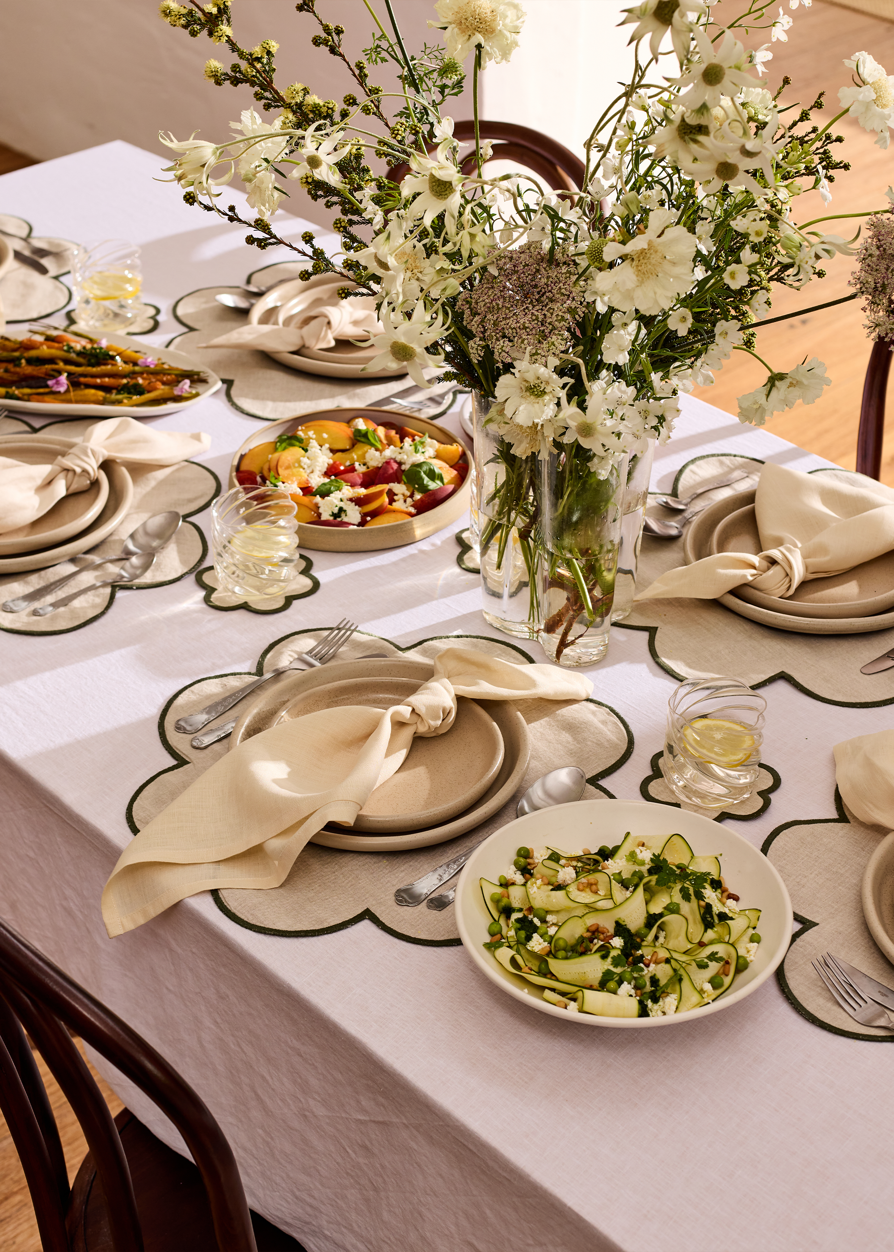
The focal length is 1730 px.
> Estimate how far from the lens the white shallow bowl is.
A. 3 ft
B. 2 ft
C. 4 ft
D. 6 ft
C
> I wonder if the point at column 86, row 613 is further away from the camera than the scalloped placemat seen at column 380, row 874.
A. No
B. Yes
B
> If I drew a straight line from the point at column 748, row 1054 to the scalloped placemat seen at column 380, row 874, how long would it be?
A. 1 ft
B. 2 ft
A
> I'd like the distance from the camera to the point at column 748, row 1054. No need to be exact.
4 ft.
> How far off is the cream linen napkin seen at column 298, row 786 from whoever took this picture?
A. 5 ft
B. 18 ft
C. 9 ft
A
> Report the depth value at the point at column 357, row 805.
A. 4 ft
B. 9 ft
A
